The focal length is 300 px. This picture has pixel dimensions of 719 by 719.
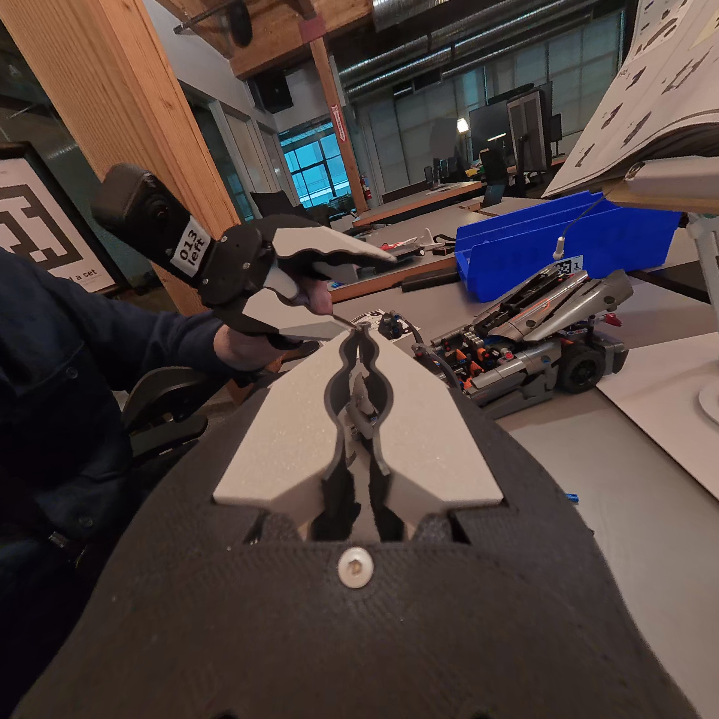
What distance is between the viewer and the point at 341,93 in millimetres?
4741

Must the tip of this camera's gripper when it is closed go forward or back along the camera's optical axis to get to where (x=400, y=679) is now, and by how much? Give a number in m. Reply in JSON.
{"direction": "back", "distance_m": 0.114}

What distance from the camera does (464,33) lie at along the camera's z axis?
4.744 meters

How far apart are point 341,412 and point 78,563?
29.8 cm

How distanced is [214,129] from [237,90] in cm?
89.3

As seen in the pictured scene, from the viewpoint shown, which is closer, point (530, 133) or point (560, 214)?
point (560, 214)

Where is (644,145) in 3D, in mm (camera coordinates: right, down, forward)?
(197, -149, 209)

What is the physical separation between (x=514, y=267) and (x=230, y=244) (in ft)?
1.418

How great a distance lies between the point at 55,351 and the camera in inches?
12.27

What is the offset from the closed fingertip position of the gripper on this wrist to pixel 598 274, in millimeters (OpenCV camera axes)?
(378, -119, 325)

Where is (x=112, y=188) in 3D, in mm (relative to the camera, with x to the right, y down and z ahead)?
(-146, -101, 178)

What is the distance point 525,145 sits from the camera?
143.6 centimetres

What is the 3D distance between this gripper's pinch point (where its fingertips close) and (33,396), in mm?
342

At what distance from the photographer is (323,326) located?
0.658 feet

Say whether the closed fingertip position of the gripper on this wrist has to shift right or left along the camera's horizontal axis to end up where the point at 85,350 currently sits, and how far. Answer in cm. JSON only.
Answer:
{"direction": "left", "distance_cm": 31.3}

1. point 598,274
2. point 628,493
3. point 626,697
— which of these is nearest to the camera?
point 626,697

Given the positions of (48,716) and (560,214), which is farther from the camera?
(560,214)

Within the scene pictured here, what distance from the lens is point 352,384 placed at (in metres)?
0.409

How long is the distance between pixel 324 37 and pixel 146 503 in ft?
19.160

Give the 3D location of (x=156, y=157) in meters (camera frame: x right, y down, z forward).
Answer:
(-0.392, -0.390, 0.582)

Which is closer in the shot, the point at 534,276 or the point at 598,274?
the point at 534,276

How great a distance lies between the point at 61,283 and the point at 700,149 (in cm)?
59.4

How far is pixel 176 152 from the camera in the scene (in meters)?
0.598

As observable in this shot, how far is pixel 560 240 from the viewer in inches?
11.45

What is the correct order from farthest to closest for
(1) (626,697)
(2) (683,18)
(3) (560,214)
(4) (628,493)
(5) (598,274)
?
(3) (560,214)
(5) (598,274)
(2) (683,18)
(4) (628,493)
(1) (626,697)

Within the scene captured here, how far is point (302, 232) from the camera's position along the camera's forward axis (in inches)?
8.98
